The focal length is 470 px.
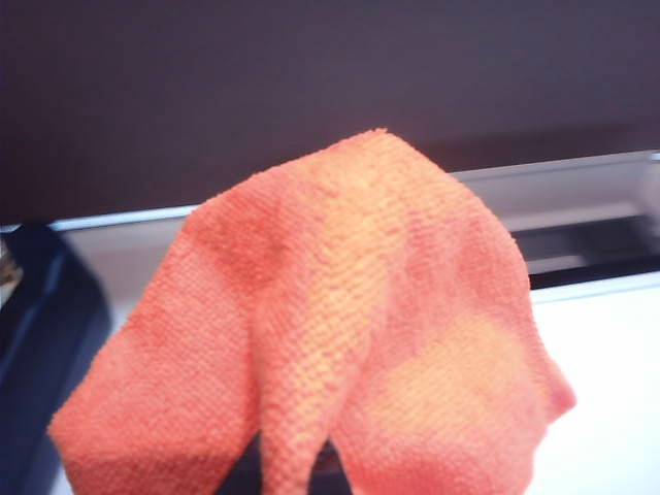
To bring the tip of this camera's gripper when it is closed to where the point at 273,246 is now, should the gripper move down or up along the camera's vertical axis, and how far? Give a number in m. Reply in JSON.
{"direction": "up", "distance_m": 0.038}

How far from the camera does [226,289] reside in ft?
0.382

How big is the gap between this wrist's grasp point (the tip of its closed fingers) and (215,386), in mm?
24

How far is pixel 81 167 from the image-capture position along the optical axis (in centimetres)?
37.7

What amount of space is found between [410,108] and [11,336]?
0.315 meters

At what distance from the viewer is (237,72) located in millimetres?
336

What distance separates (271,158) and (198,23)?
0.121 metres

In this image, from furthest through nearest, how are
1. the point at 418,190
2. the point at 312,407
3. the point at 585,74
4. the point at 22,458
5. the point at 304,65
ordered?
the point at 585,74 → the point at 304,65 → the point at 22,458 → the point at 418,190 → the point at 312,407

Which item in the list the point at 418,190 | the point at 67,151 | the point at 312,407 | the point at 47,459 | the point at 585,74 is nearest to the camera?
the point at 312,407

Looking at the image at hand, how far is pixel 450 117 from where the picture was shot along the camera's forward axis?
1.305ft

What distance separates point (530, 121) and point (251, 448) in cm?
41.1

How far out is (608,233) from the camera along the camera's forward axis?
1.425 feet

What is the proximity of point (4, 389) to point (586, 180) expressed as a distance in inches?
18.30

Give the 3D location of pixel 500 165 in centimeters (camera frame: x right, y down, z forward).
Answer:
(15.7, -8.1, 45.4)

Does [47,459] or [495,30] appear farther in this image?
[495,30]

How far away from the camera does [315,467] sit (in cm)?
8.0

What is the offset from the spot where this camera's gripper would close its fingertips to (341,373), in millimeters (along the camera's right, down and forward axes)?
(10, -12, 1)

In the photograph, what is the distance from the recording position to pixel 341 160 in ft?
0.381

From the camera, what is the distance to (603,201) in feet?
1.495

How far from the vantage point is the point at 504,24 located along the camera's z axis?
0.343 m

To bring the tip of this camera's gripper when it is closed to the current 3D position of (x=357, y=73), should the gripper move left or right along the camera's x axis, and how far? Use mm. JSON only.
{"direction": "right", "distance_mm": 23}

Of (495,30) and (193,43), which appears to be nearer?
(193,43)

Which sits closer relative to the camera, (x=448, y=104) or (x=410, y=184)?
(x=410, y=184)

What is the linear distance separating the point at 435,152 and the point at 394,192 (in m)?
0.330

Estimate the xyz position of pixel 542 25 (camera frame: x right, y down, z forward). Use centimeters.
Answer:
(15.1, -16.6, 34.9)

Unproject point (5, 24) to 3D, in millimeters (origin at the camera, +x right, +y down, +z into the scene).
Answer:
(-205, -138, 285)

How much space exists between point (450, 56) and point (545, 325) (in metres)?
0.220
